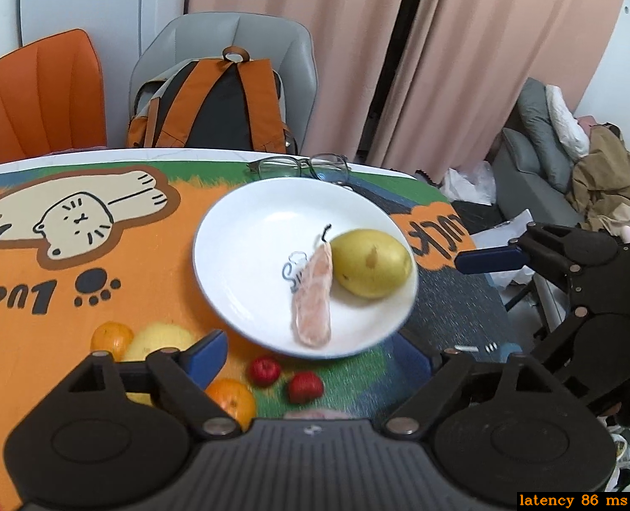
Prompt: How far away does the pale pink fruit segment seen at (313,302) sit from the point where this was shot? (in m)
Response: about 0.25 m

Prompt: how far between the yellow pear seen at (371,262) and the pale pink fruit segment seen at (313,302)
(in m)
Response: about 0.06 m

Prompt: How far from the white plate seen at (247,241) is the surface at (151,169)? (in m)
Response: about 0.20 m

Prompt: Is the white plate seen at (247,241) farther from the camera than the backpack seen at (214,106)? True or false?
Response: false

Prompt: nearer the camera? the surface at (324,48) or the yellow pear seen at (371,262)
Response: the yellow pear seen at (371,262)

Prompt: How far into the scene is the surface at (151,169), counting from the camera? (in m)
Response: about 0.37 m

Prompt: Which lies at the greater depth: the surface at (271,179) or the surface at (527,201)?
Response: the surface at (527,201)

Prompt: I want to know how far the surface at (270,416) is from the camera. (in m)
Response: about 0.21 m

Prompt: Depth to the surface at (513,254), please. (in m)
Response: about 0.19 m

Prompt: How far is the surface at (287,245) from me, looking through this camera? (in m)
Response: about 0.32 m

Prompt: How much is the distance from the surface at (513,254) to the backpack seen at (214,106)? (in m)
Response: about 0.60 m

